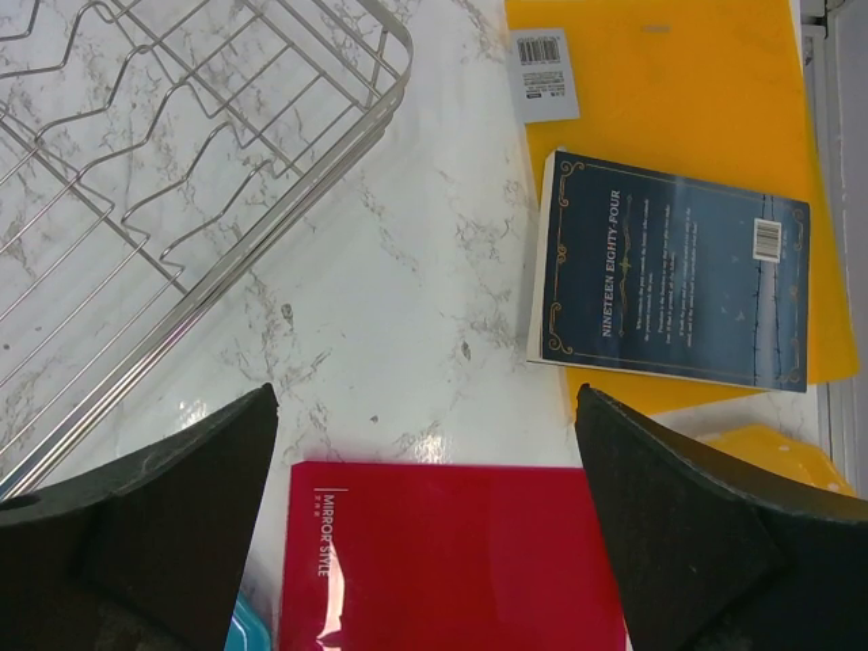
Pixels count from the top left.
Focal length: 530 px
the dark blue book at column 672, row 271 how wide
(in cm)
14.4 cm
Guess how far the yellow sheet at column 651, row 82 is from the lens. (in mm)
404 mm
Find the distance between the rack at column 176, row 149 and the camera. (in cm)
37.2 cm
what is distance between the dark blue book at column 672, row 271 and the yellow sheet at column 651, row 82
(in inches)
6.0 in
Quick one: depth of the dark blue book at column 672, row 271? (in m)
0.373 m
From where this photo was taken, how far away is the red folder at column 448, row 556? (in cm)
36.3 cm
